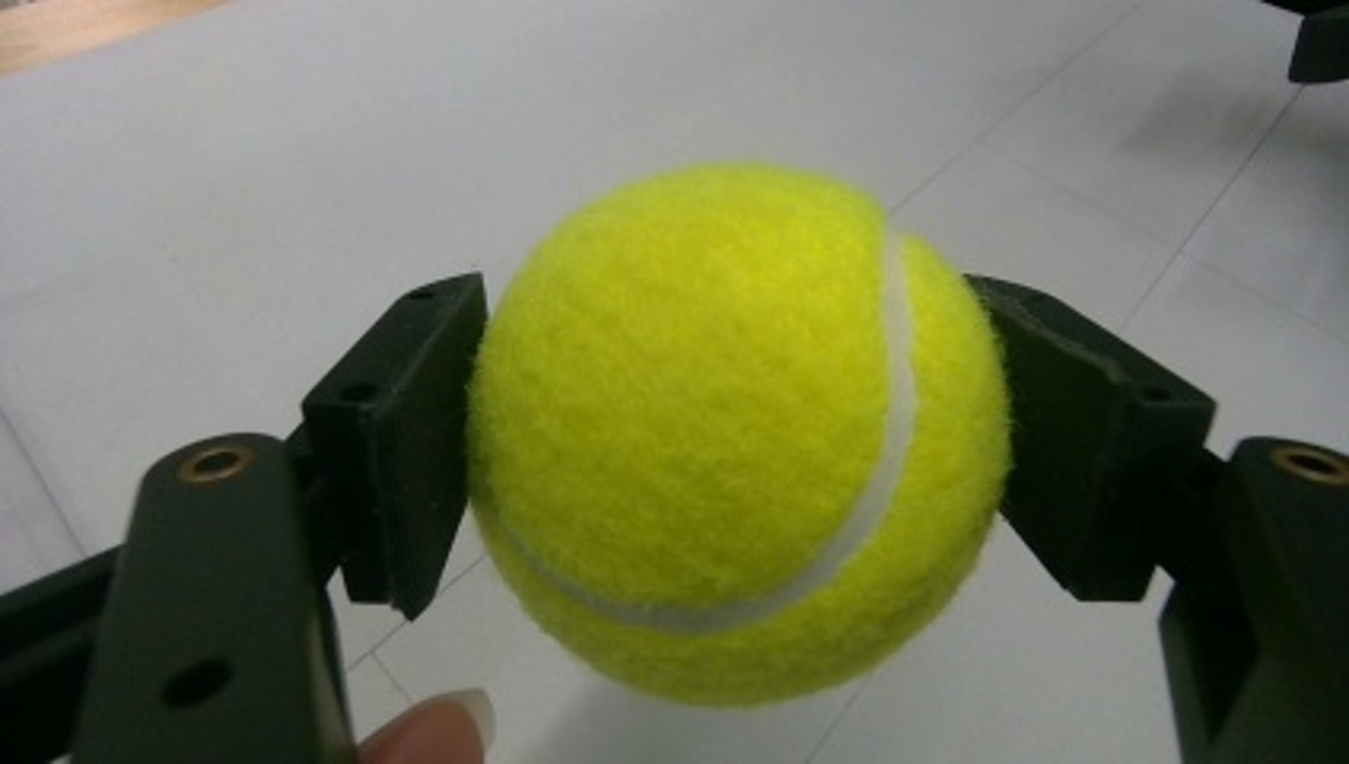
Operator: Could you tell me the width of the tennis ball, in mm? Just the number.
Robot: 67
Operator: Compute the depth of the tennis ball in camera coordinates. (Unit: mm) Just the number.
Robot: 71
